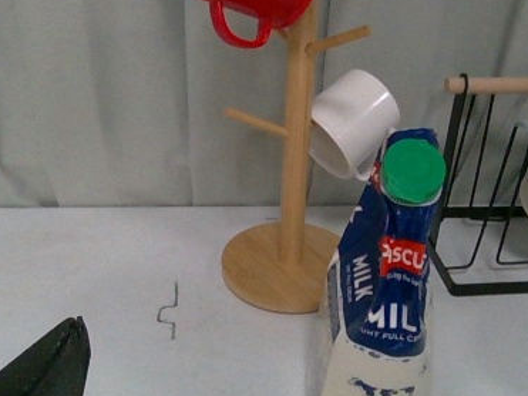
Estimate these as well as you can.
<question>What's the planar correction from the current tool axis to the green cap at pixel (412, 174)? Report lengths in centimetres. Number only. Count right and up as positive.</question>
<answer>6.3, -5.2</answer>
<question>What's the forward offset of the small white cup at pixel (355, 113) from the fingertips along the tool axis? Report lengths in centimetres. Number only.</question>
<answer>34.8</answer>
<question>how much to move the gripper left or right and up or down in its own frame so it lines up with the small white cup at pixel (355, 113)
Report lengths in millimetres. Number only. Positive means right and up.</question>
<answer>68, -94</answer>
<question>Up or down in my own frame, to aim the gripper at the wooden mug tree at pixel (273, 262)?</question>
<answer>down</answer>
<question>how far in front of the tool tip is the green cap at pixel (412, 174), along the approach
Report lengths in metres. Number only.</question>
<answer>0.160</answer>
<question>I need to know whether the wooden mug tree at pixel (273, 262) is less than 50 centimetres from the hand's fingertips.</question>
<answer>Yep.</answer>
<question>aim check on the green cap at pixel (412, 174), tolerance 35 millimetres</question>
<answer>Nope.</answer>
